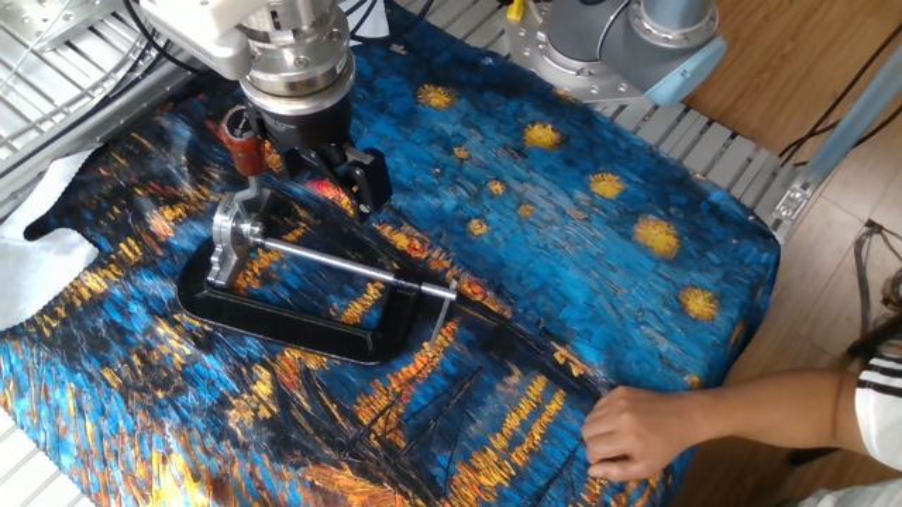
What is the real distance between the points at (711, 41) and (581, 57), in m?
0.20
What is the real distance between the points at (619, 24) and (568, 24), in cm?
8.4
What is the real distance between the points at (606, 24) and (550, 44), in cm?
12.4
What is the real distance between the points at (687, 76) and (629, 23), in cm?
10.4
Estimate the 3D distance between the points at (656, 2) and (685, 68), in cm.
10.0
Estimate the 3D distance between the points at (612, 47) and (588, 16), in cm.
5.7
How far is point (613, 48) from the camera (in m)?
0.90
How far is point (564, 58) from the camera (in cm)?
99.6
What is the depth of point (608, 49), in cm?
91.1
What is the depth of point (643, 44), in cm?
84.6
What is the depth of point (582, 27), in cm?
92.6
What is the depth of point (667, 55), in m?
0.84
